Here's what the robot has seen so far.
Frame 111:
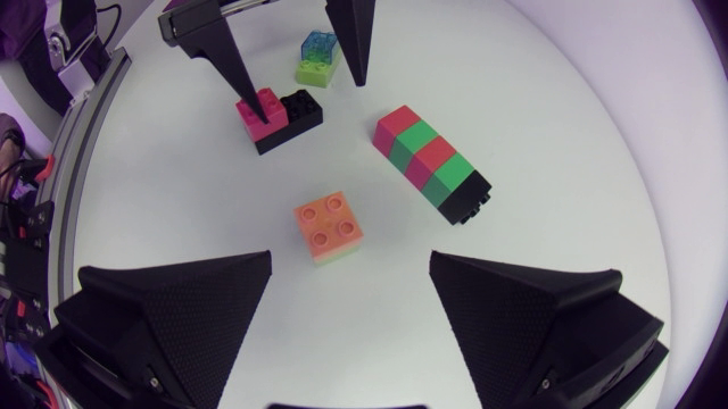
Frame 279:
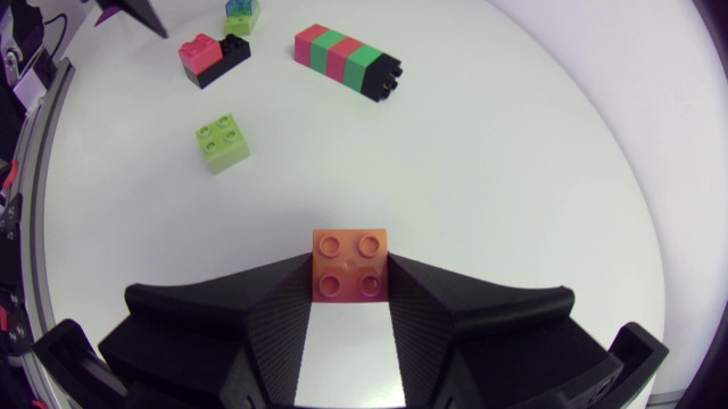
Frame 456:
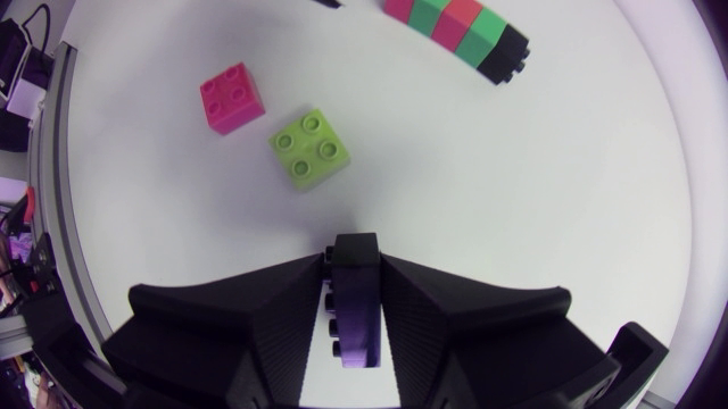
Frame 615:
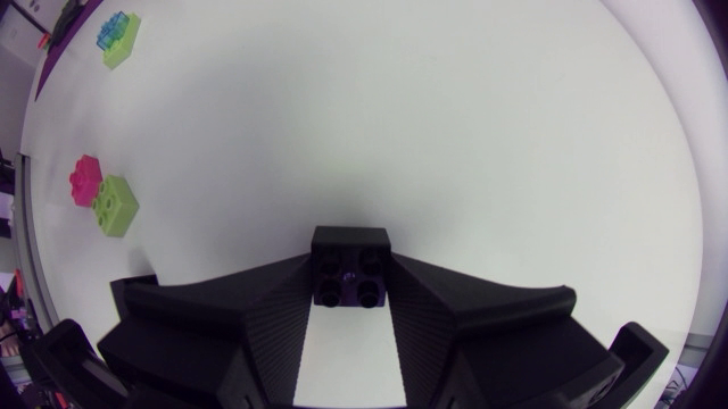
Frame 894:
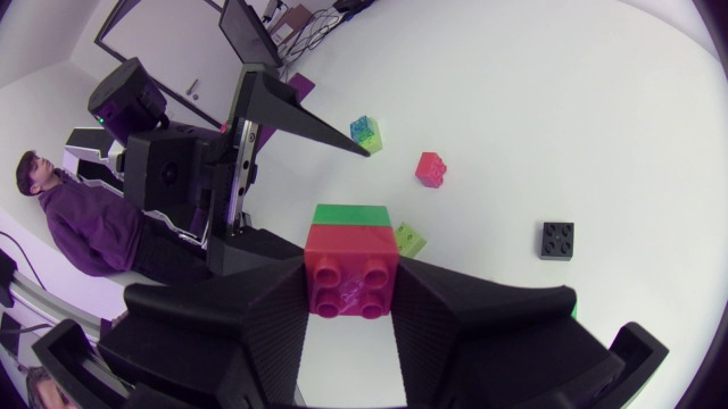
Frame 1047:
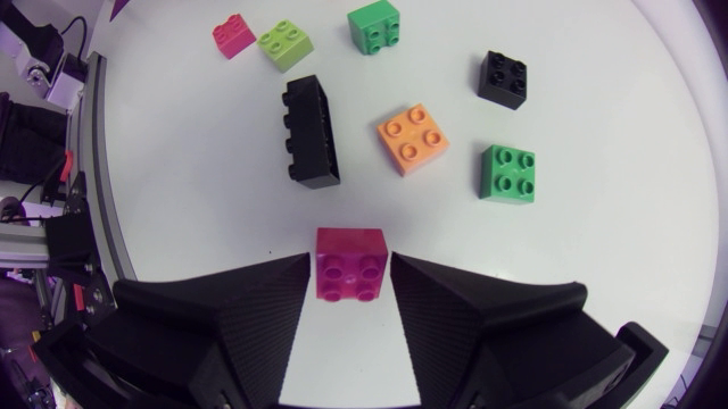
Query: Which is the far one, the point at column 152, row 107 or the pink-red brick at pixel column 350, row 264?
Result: The point at column 152, row 107.
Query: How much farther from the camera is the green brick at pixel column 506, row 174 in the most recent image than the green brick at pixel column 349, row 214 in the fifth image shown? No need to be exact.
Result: 0.02 m.
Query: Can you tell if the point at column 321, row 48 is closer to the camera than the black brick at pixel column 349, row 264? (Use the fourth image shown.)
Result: No.
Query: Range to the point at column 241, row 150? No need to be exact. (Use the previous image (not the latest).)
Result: Approx. 0.16 m.
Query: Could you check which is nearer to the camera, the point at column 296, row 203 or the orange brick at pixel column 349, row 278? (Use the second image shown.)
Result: The orange brick at pixel column 349, row 278.
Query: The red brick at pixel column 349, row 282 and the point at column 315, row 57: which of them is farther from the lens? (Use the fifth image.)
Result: The point at column 315, row 57.
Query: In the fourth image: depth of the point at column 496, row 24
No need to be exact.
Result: Approx. 0.15 m.
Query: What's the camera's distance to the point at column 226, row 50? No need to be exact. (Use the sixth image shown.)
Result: Approx. 0.18 m.
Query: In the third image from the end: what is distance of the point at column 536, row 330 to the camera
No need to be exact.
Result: Approx. 0.04 m.
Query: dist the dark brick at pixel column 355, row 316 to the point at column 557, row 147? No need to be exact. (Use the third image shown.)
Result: Approx. 0.18 m.
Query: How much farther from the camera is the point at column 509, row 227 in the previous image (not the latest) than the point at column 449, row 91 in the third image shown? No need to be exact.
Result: 0.07 m.
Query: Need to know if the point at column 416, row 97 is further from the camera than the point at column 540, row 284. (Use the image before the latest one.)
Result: Yes.
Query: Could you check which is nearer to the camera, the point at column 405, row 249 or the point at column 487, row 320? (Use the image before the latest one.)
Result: The point at column 487, row 320.
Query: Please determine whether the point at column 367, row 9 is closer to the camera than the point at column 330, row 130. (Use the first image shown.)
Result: Yes.
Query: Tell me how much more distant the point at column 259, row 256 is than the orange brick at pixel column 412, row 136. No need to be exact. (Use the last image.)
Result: Approx. 0.02 m.
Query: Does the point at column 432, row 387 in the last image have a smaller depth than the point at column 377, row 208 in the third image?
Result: Yes.
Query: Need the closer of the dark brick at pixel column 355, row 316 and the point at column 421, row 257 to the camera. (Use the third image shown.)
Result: The dark brick at pixel column 355, row 316.
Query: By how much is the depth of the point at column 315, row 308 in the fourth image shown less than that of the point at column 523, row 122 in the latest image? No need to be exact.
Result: 0.03 m.
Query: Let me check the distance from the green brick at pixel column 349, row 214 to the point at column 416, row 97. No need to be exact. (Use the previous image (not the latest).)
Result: Approx. 0.34 m.
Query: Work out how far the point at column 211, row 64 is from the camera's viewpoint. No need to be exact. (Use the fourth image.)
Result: Approx. 0.15 m.
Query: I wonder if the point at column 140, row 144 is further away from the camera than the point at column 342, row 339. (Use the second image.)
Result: Yes.
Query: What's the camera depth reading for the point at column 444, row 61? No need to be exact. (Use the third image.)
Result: Approx. 0.15 m.
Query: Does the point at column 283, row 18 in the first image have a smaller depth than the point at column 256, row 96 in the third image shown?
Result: No.
